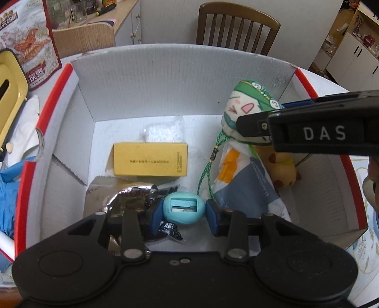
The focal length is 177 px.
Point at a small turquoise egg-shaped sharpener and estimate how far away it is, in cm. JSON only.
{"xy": [183, 208], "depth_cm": 14.9}
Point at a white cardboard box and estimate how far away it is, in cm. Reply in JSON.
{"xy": [147, 78], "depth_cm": 18.5}
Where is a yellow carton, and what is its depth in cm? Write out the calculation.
Location: (150, 160)
Edges: (112, 159), (187, 160)
Span in the image = √((187 - 112)² + (160 - 159)²) = 75 px
True span ≈ 7.0 cm
Depth = focal length × true span / span in the image = 177 × 7.0 / 75 = 16.5 cm
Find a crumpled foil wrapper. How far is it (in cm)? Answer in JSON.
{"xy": [128, 200], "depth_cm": 13.8}
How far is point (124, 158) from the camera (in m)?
0.154
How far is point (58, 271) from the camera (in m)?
0.039
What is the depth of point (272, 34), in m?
0.695
